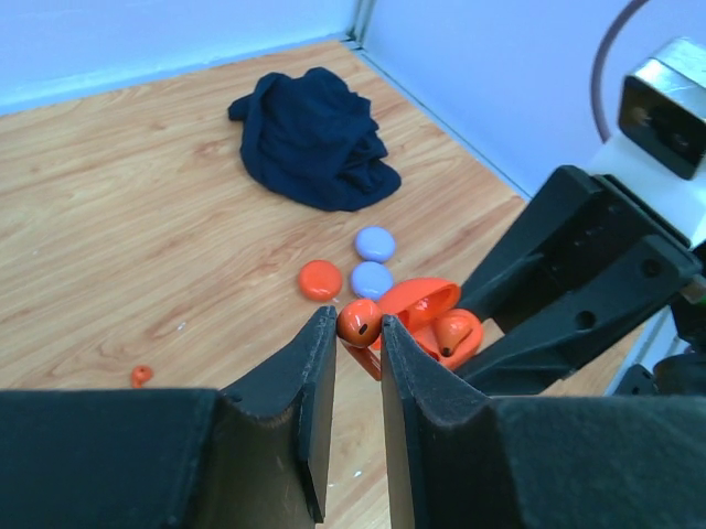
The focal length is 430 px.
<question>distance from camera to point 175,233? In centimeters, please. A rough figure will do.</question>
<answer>48 cm</answer>
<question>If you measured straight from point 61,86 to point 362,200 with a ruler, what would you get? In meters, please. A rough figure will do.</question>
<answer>0.42 m</answer>
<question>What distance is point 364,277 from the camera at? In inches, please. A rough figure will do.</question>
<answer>19 in</answer>
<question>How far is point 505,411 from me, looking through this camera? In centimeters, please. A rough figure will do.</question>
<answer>3 cm</answer>
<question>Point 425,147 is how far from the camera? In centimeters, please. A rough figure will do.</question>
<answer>69 cm</answer>
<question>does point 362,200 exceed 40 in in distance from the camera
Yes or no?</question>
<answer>no</answer>
